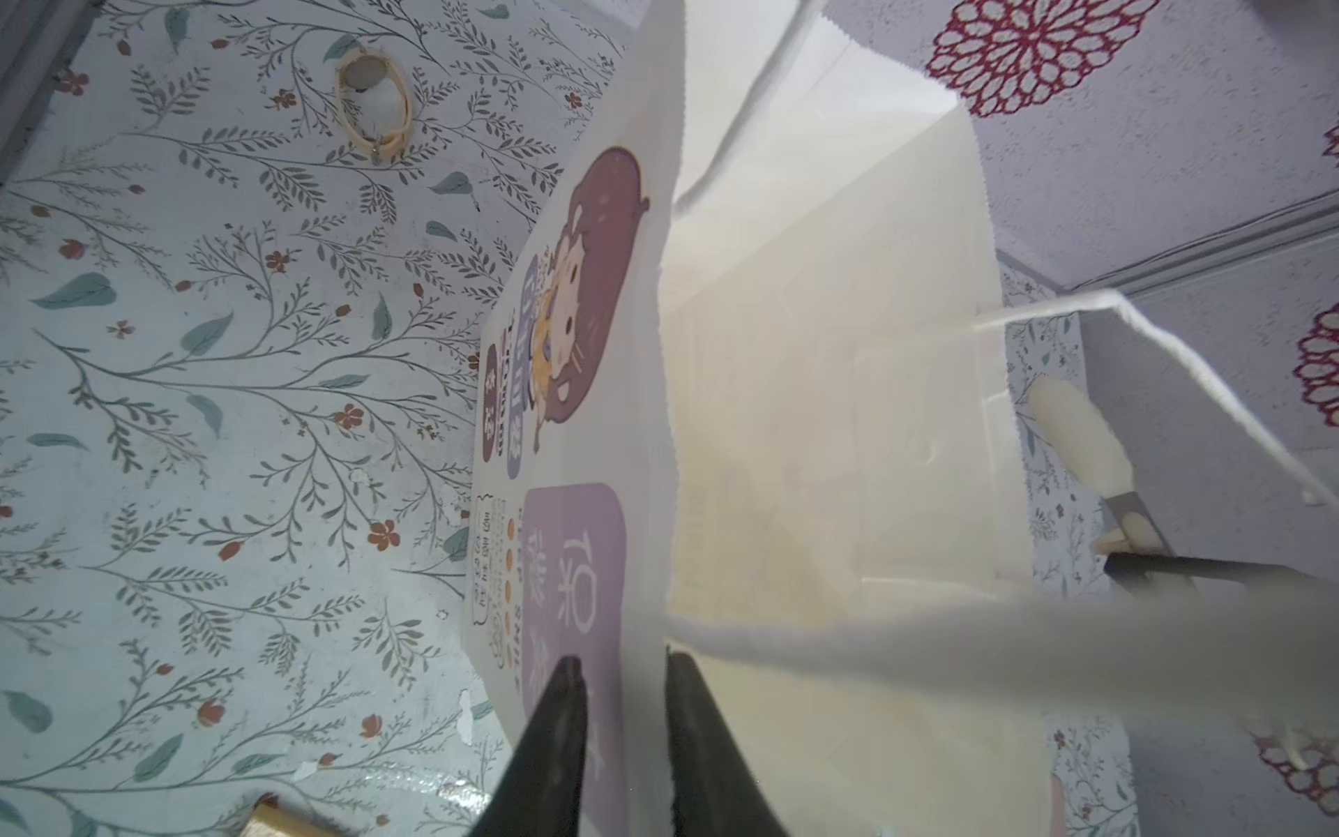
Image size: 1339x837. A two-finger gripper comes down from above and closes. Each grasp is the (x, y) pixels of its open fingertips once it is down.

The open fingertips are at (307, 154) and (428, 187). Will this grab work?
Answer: No

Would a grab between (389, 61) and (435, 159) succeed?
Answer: No

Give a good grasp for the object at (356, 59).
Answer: [[323, 122], [425, 109]]

